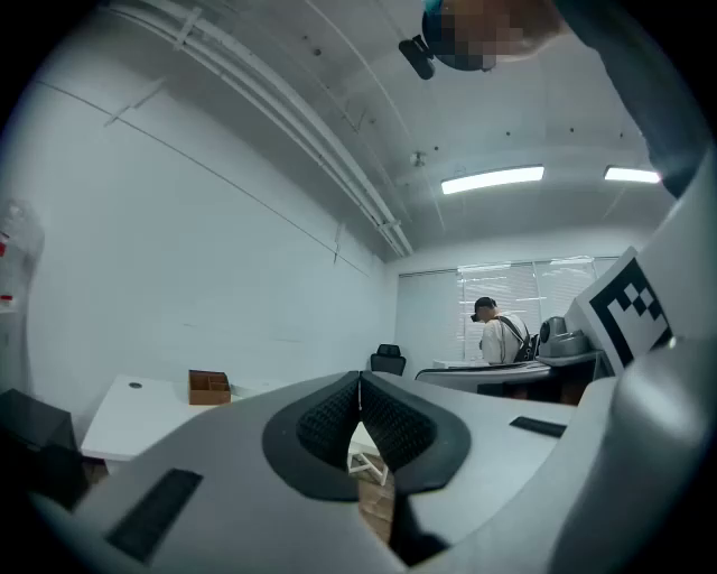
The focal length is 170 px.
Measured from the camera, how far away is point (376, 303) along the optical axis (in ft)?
9.324

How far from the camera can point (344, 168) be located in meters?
1.551

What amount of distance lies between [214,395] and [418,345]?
2.521 meters

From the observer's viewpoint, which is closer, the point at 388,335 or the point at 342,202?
the point at 342,202

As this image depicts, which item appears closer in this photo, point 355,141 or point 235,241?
point 235,241

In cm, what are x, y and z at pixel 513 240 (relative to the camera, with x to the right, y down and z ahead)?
(249.9, -77.5, 210.0)

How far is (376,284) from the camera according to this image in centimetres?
289.1

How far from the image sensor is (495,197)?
2387 millimetres

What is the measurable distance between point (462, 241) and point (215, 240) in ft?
10.557

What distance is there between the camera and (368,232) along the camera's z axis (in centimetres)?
279.6

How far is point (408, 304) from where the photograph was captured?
2.759 metres

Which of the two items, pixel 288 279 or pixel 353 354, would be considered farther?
pixel 353 354

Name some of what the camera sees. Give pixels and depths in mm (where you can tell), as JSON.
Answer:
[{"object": "worktop", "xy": [123, 420]}, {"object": "wooden box", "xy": [208, 388]}, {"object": "person", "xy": [494, 336], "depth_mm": 1021}]

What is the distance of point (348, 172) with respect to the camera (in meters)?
1.608

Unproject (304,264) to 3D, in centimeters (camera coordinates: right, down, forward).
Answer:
(-53.5, -24.7, 163.9)

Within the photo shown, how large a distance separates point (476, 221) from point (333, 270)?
2606 millimetres

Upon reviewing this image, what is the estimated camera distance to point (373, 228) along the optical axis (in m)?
2.979

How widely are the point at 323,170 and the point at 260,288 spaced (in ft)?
5.625
